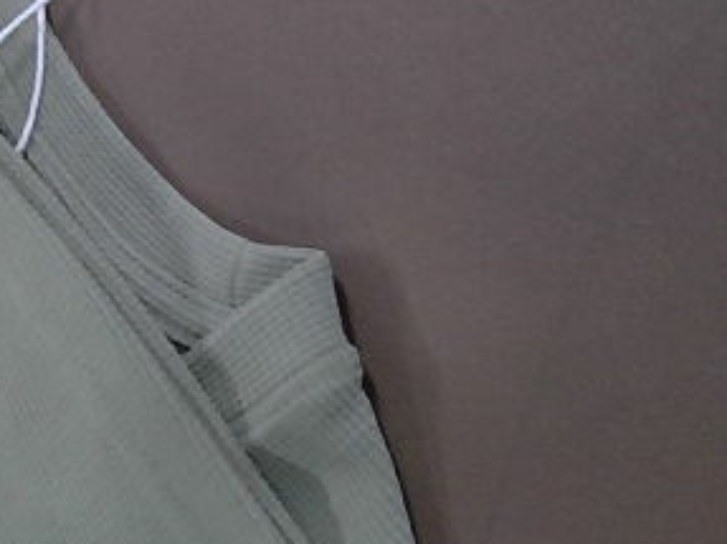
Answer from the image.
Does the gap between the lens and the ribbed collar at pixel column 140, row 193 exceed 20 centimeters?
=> Yes
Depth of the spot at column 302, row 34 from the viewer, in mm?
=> 246 millimeters
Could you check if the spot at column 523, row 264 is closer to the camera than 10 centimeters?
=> No
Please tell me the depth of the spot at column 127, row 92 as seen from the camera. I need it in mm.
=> 260 millimeters
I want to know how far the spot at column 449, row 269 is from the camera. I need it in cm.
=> 23.1 centimeters
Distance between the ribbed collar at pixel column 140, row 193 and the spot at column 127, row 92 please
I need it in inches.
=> 1.0 inches
